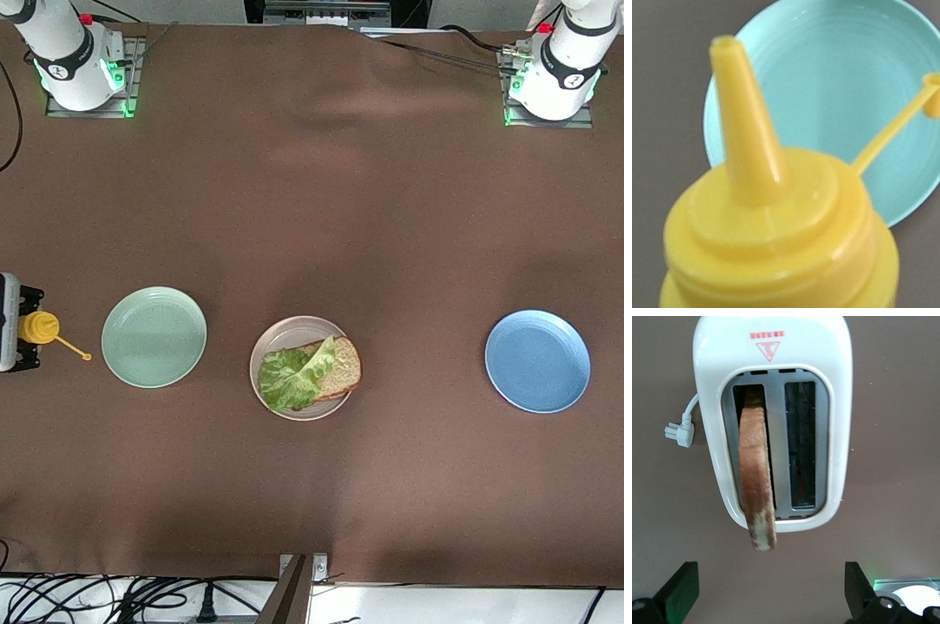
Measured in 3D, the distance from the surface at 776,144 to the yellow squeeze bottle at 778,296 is 0.028 meters.
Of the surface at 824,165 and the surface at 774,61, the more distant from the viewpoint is the surface at 774,61.
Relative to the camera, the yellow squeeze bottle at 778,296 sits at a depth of 0.089 meters.
